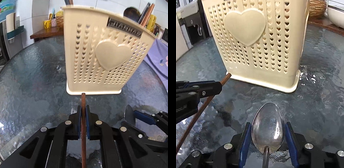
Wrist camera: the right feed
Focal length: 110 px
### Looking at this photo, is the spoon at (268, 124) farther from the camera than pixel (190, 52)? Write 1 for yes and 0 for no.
0

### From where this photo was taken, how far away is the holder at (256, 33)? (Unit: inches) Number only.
4.7

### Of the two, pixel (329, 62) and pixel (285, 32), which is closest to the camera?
pixel (285, 32)

